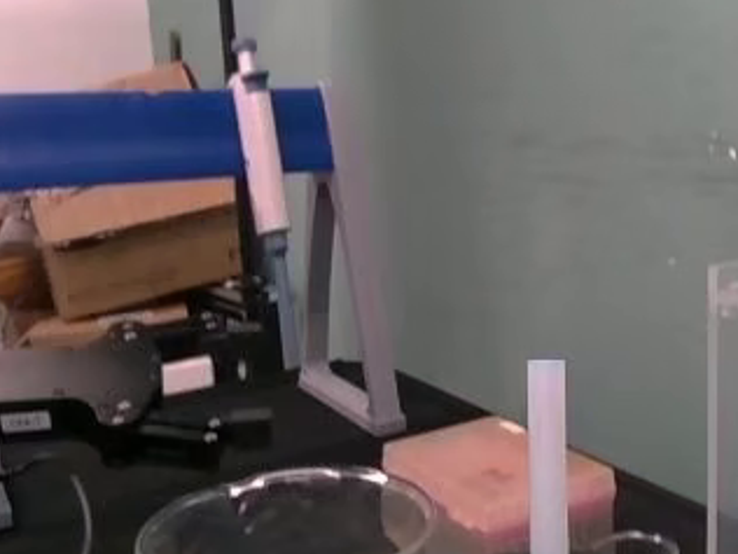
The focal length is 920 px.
Question: Could you check if the point at 188,305 is closer to the camera than 3 ft? Reply YES or NO.
Answer: NO

Question: Tell me how far it is between the point at 164,143 and the point at 178,12. Answer in feet.
Answer: Around 6.1 ft.

Question: What's the z-distance of the point at 662,22 from the camera? Answer in feet.
Answer: I'd estimate 2.9 ft.

Question: Is the camera closer to the point at 178,12 than to the point at 164,143? Reply YES or NO.
Answer: NO

Question: Distance from camera: which is greater, the point at 468,80 or the point at 307,127?
Answer: The point at 468,80, it's more distant.

Question: Camera-to-point at 374,99 range? Answer in feet.
Answer: 4.8 ft from the camera.

Question: I need the actual distance from the point at 662,22 to the point at 188,305, not the on-screen one. Answer in feet.
Answer: Roughly 4.4 ft.

Question: Length of the straight line joining the point at 468,80 and the point at 374,99? Answer in feet.
Answer: 0.9 ft

